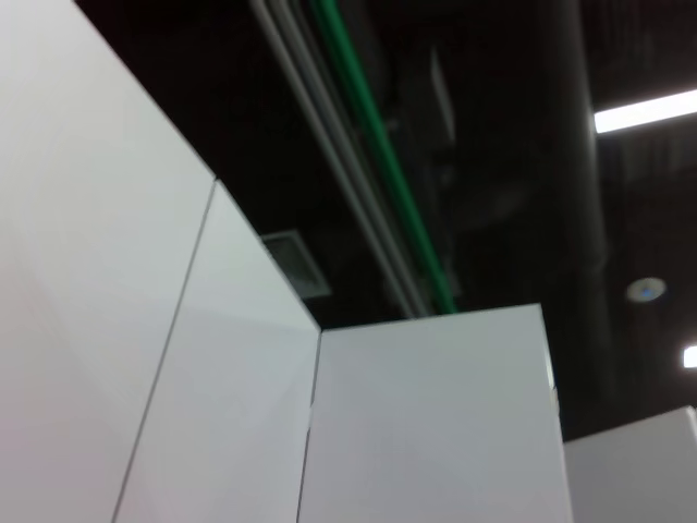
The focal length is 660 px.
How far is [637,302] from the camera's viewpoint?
4136mm

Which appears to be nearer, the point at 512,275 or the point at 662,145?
the point at 662,145

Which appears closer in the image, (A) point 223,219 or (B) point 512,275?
(A) point 223,219

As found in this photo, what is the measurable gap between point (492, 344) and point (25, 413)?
2.414ft

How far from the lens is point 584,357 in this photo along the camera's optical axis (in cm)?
470.8

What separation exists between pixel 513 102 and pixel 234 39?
3.641ft

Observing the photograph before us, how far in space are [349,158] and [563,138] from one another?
933mm

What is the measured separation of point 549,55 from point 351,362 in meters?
1.783

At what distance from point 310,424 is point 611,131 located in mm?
2336

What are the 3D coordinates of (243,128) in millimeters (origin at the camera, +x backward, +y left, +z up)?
(-2506, 369, 517)

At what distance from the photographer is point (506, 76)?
2530 millimetres

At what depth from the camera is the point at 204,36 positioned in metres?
2.226

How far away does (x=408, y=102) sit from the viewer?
2522 mm

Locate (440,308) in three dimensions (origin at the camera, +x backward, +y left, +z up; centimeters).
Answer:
(-308.8, -46.2, -20.5)

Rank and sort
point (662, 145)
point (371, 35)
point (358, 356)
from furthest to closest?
1. point (662, 145)
2. point (371, 35)
3. point (358, 356)

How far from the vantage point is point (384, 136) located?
8.244 feet

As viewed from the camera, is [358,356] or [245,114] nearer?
[358,356]

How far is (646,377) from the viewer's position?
4.999m

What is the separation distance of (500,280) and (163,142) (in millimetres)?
2853

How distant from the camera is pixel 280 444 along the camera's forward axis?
968 millimetres

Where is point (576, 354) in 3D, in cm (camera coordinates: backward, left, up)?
(-468.4, -165.0, -63.0)

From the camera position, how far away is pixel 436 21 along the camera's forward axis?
2.357 m

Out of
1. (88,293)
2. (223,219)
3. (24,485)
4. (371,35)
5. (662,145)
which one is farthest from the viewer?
(662,145)
